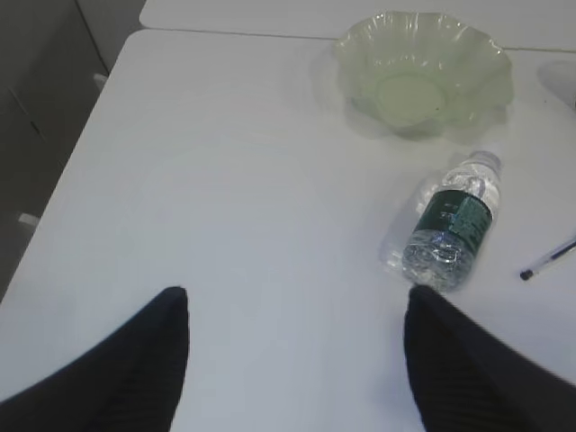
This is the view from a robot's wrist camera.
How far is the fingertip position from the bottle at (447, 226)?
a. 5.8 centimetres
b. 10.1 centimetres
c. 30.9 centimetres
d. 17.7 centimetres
c
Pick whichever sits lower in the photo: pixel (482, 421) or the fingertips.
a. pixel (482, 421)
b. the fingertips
a
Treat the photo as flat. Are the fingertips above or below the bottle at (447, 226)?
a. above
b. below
b
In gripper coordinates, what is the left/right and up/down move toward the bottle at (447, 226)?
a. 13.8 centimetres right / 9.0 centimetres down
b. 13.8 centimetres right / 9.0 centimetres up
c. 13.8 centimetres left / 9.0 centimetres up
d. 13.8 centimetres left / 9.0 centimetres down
a
